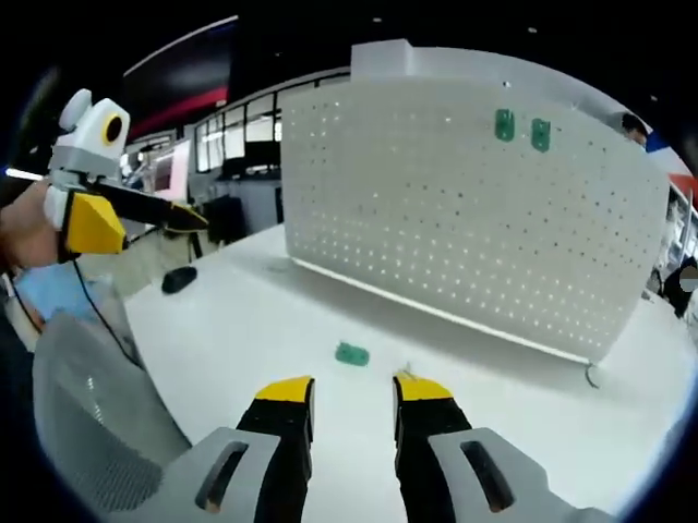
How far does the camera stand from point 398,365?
28.3cm

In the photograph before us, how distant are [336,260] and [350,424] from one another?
12.08 inches

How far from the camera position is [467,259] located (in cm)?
31.0

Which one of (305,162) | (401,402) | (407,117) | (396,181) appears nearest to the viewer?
(401,402)

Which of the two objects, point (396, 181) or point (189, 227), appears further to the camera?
point (396, 181)

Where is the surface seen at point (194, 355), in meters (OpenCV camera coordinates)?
(-0.232, 0.127, 0.264)

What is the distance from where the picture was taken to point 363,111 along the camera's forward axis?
29.5cm

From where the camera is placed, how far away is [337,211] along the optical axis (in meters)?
0.402

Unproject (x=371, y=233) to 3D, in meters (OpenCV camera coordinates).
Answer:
(0.030, -0.060, 0.384)

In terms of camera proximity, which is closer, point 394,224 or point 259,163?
point 394,224

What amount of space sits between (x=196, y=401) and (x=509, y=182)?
482mm

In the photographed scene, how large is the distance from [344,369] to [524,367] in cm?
27.3

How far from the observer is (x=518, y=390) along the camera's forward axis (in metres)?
0.224

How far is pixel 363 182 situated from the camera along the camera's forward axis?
1.148ft

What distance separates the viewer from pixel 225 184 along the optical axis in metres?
2.366

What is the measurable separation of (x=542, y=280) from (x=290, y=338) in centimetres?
38.0

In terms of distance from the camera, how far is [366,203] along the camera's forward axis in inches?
14.30

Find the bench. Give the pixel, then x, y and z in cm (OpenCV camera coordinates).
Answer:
(252,328), at (-15.8, 9.3, 33.0)
